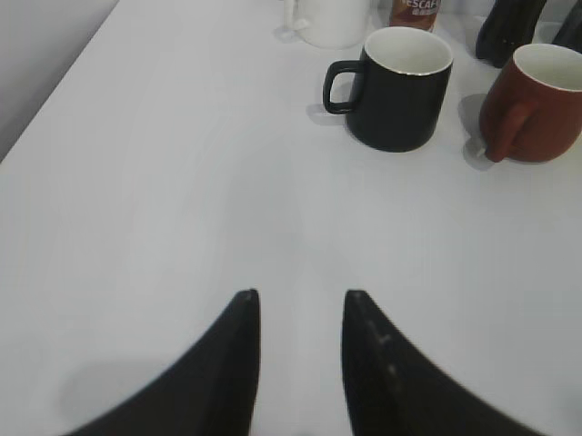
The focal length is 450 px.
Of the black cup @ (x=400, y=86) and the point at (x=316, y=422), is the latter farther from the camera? no
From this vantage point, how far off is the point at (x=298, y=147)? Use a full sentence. The point at (x=298, y=147) has a depth from the camera of 43.2 cm.
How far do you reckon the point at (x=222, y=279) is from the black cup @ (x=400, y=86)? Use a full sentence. The vector from the point at (x=222, y=279) to the black cup @ (x=400, y=86) has a length of 21.2 cm.
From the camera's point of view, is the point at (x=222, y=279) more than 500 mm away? no
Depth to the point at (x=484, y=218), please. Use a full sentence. The camera is separated from the point at (x=484, y=218) by 38.1 cm.
